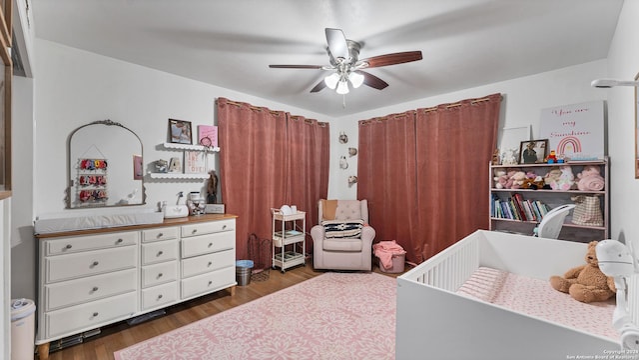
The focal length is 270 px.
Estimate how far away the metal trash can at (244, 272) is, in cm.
309.8
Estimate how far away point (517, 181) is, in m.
2.832
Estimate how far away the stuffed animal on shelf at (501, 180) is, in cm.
294.8
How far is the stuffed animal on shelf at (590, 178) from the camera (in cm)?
241.4
